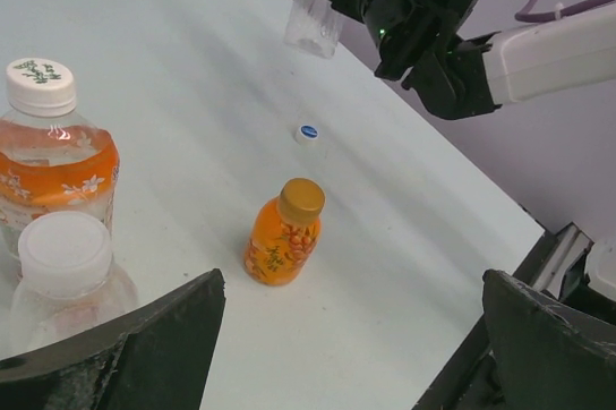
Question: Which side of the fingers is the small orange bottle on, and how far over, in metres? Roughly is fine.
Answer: Left 0.06 metres.

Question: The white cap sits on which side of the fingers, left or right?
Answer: Left.

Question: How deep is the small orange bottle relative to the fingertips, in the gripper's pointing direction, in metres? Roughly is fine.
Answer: 0.17 metres.

